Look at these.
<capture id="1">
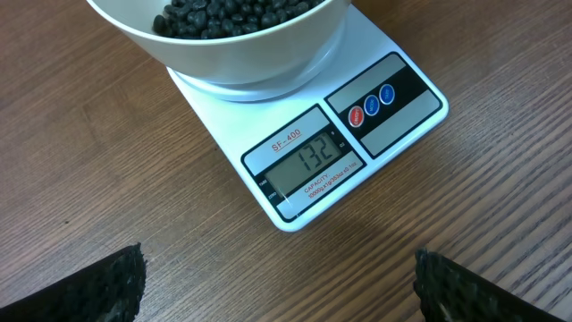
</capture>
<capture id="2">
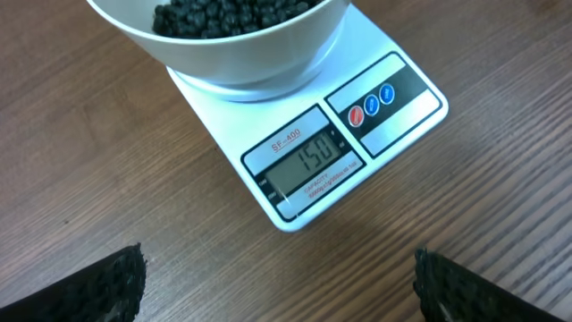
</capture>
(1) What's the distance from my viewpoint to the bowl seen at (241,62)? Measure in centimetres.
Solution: ~15 cm.
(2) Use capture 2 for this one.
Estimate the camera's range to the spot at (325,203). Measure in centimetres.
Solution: ~19 cm.
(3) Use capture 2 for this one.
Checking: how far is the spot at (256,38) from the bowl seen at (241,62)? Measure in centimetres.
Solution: ~2 cm.
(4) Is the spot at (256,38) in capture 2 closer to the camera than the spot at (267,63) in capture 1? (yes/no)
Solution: Yes.
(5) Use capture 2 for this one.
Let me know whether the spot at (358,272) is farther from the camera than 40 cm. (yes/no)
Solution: No.
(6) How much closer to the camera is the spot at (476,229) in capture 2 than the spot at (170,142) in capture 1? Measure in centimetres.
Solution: 3 cm.
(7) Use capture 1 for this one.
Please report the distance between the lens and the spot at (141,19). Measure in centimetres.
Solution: ~19 cm.
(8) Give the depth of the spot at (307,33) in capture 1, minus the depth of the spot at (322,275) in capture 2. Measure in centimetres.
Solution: -5 cm.
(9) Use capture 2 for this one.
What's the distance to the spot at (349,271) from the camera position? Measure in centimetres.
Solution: ~19 cm.
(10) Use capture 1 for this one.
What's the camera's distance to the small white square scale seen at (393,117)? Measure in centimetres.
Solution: ~20 cm.
